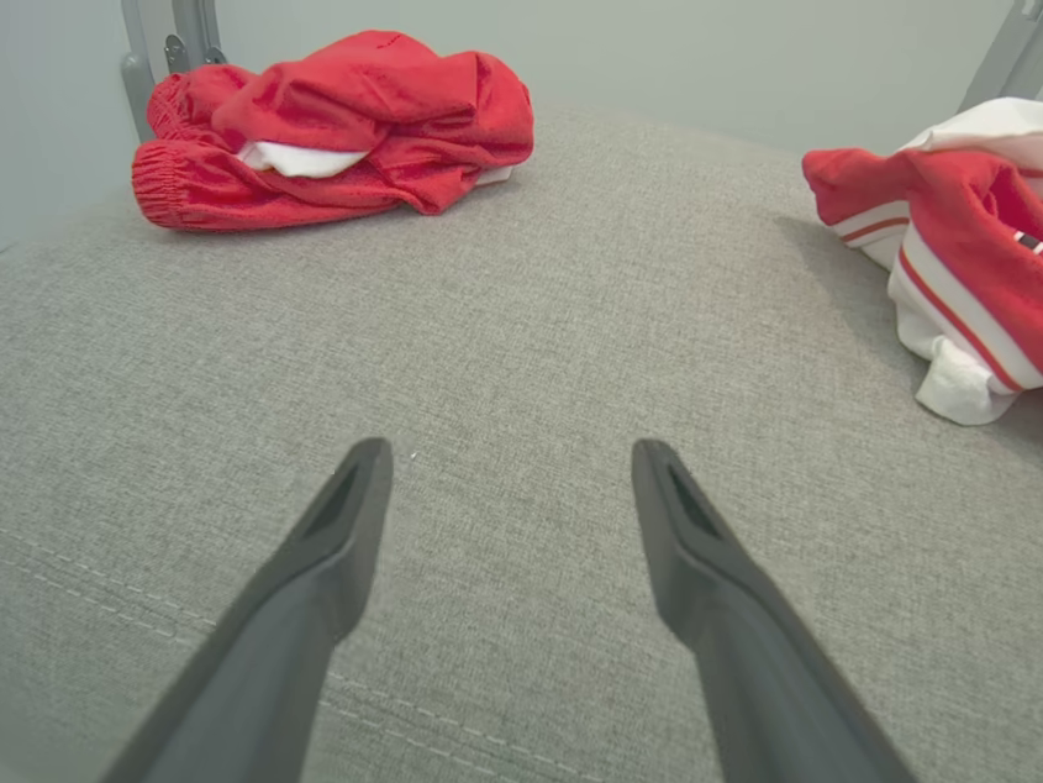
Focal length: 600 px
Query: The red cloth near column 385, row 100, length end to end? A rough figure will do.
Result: approx. 7 inches
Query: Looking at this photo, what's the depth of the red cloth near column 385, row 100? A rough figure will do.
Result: approx. 10 inches
